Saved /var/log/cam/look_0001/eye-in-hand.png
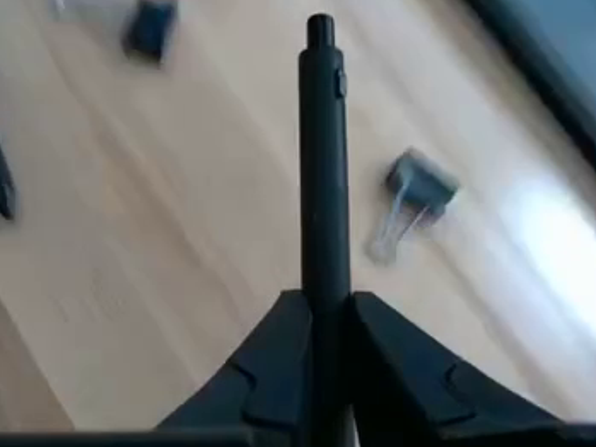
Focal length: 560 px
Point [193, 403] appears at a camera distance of 64 millimetres.
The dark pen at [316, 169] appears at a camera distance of 113 millimetres.
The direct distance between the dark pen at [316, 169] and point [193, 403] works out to 60 millimetres.
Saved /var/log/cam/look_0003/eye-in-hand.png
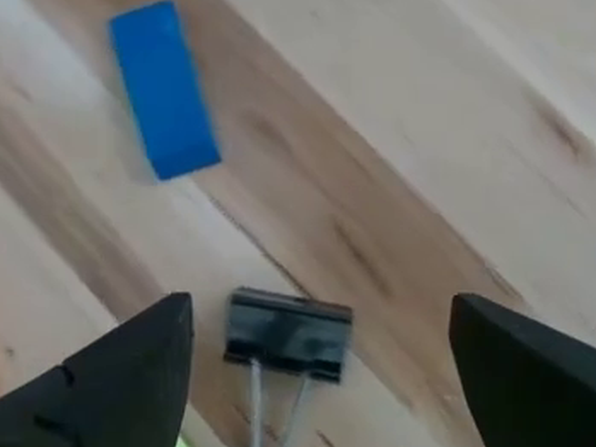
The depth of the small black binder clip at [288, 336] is 147 millimetres.
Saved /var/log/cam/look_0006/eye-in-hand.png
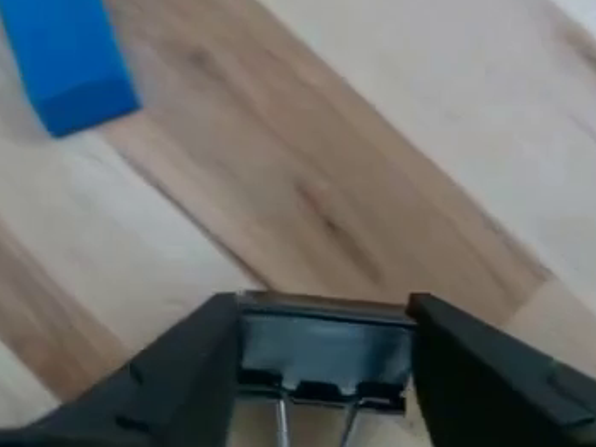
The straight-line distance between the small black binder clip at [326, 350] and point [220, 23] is 70 millimetres.
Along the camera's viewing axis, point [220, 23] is 116 millimetres out.
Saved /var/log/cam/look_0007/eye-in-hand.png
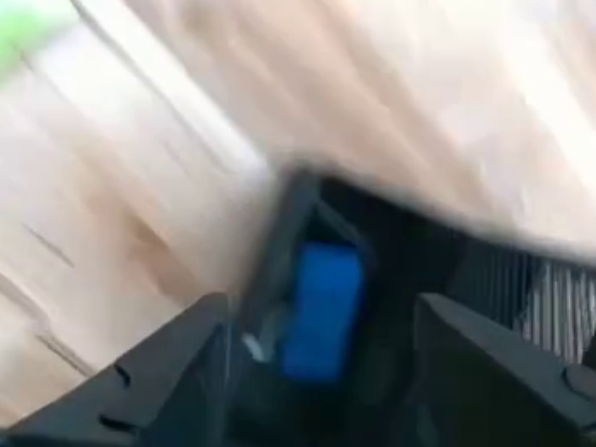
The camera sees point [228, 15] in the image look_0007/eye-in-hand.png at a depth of 180 millimetres.
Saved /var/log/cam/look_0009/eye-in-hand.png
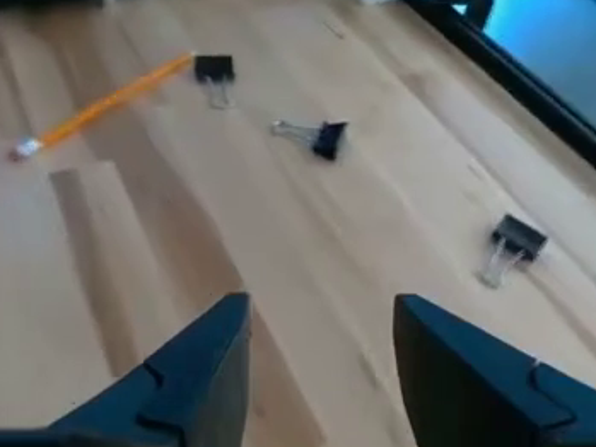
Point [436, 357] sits 84 millimetres from the camera.
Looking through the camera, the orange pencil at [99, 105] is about 413 millimetres away.
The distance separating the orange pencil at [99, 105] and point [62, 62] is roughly 66 millimetres.
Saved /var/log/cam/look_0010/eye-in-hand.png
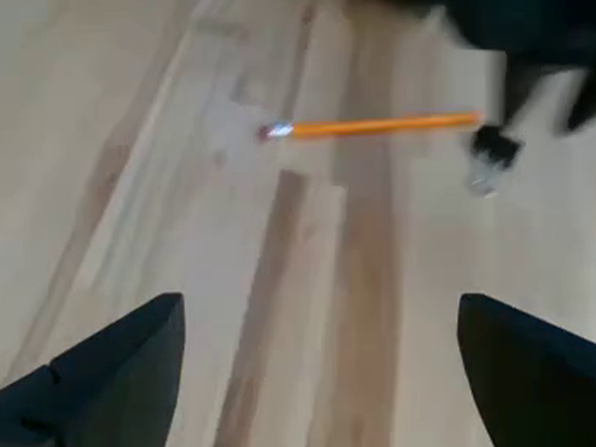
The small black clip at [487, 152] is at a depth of 412 millimetres.
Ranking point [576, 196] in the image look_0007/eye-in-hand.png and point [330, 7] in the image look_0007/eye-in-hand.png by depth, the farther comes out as point [576, 196] in the image look_0007/eye-in-hand.png.
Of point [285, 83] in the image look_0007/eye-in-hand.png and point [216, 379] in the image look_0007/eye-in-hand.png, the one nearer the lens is point [216, 379] in the image look_0007/eye-in-hand.png.
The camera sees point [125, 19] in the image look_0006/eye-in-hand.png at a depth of 115 millimetres.
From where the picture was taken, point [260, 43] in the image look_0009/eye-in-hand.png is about 512 millimetres away.
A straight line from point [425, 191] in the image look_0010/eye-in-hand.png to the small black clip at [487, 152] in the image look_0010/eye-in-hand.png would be 68 millimetres long.
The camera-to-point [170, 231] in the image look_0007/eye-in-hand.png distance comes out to 186 millimetres.
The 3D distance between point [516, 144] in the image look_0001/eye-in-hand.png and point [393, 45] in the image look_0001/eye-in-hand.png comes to 96 millimetres.
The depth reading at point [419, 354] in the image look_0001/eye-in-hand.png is 78 millimetres.
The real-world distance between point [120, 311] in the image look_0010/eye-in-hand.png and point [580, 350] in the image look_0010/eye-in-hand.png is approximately 234 millimetres.
